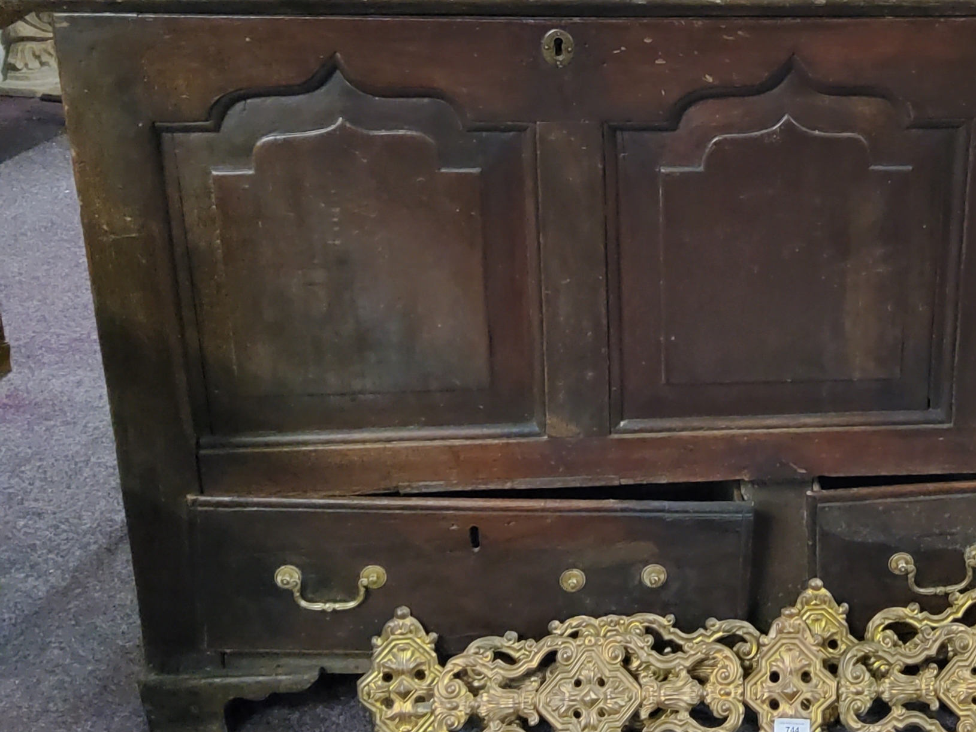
**What is the longest dimension of the drawer front @ (457, 565)?**
57 cm

